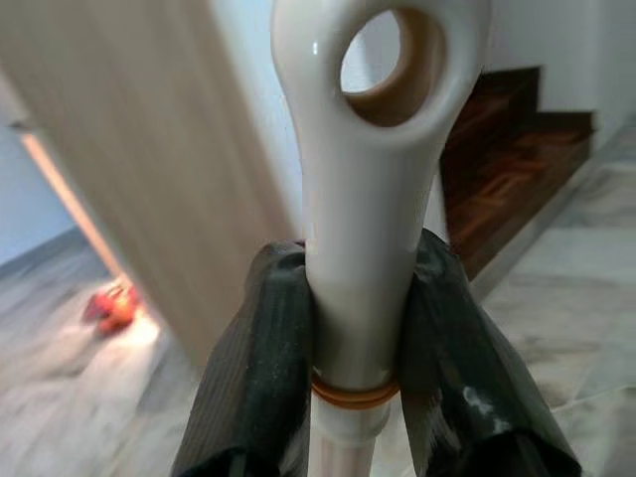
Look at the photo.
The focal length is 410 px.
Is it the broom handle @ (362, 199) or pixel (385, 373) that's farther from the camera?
pixel (385, 373)

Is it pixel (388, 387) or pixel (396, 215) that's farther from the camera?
pixel (388, 387)

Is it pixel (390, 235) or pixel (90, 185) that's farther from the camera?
pixel (90, 185)

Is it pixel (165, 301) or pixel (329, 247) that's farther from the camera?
pixel (165, 301)

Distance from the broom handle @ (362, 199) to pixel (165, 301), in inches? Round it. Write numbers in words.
forty-two inches

